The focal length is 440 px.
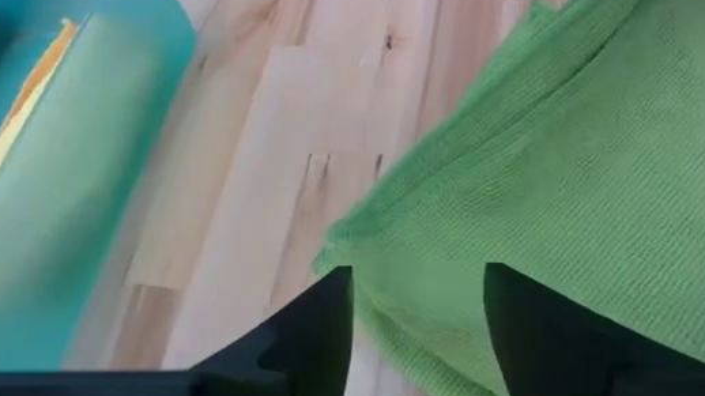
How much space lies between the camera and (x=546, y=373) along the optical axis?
2.85 inches

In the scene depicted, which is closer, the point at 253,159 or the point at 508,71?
the point at 508,71

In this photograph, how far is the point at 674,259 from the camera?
0.151 metres

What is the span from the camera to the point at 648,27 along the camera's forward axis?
0.186m

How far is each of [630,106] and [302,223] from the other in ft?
0.495

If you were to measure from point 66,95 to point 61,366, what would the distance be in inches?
5.13

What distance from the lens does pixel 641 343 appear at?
0.205 ft

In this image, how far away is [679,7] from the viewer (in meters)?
0.186

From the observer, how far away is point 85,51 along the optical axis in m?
0.228

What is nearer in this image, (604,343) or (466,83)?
(604,343)

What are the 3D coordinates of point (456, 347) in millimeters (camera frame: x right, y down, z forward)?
(39, 56, 160)

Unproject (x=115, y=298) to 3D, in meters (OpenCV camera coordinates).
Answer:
(-0.117, 0.050, 0.221)

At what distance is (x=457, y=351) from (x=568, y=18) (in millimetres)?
150

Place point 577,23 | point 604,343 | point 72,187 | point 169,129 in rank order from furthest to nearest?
point 169,129, point 72,187, point 577,23, point 604,343

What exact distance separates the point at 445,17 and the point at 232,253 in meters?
0.167

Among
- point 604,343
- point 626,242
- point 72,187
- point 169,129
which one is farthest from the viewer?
point 169,129

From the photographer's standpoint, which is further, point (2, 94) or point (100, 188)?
point (2, 94)

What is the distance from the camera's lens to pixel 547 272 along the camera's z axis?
6.29 inches

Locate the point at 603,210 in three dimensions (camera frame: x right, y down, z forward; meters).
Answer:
(0.096, 0.005, 0.163)

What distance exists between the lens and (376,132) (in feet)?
0.718

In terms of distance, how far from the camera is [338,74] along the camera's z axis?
0.796ft

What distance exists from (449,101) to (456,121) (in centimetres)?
2.8

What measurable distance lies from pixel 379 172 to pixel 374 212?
0.090 ft
